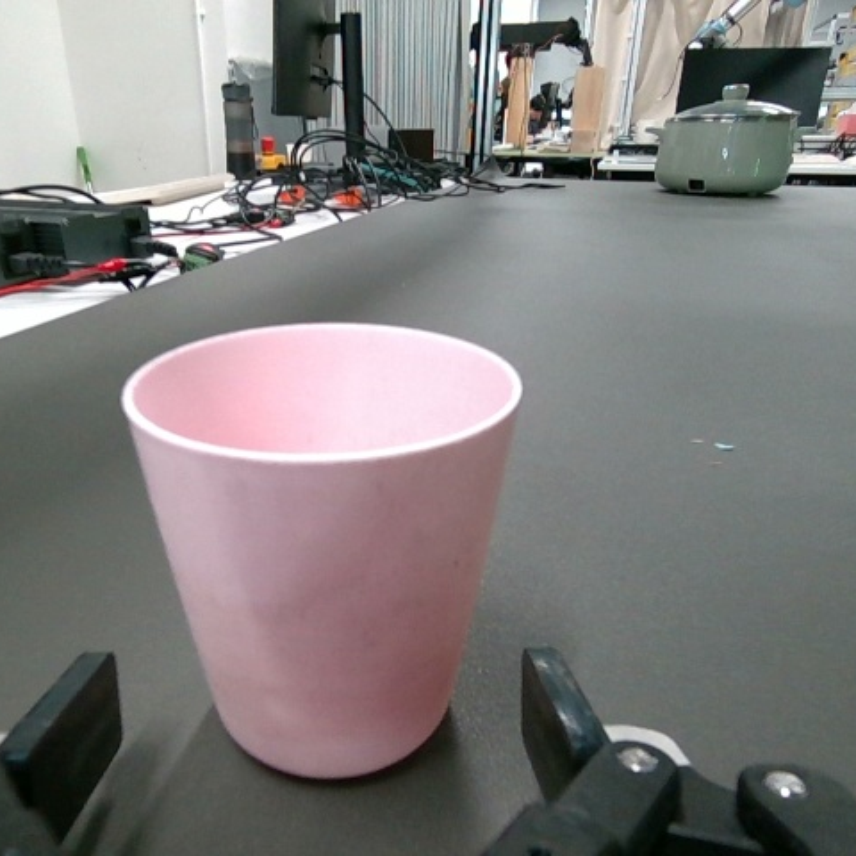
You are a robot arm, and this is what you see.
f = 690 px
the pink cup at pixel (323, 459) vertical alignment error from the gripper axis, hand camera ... Up 64 mm.
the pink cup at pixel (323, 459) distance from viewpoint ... 100 mm.
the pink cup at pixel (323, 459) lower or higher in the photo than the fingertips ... Higher.
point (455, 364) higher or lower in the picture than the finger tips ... Higher.
